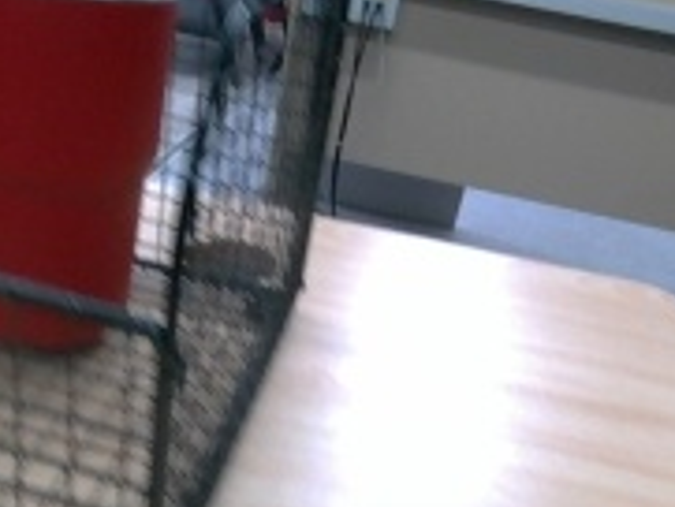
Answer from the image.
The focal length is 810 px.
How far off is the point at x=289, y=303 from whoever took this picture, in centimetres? The camera is 35.2 centimetres from the point at x=289, y=303.
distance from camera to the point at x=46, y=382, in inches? Close to 11.4 inches.
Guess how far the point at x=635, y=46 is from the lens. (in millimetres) About 1506 millimetres.
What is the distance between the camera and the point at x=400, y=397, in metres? Looks like 0.327 metres.
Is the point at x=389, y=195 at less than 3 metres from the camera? Yes.
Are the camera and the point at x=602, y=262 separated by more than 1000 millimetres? Yes.
